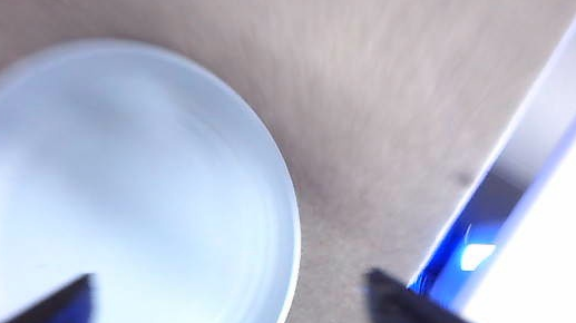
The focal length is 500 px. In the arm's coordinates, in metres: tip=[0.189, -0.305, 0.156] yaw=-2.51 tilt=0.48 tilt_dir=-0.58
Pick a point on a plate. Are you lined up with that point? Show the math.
Plate: pixel (111, 229)
Spot straight below the gripper: (281, 266)
Error right in the picture ~ -0.093 m
Error up in the picture ~ 0.018 m
Picture right, in the arm's axes = (cos(yaw), sin(yaw)) = (cos(-2.51), sin(-2.51)) = (-0.807, -0.590)
Picture up, in the arm's axes = (-sin(yaw), cos(yaw)) = (0.590, -0.807)
Move = error right * picture right + error up * picture up = -0.093 * (-0.807, -0.590) + 0.018 * (0.590, -0.807) = (0.086, 0.040) m
Target = tip + move = (0.189, -0.305) + (0.086, 0.040) = (0.275, -0.265) m
Distance to move = sqrt(0.086**2 + 0.040**2) = 0.095 m
Lined up (within 0.02 m)? 0.095 >= 0.02, so no
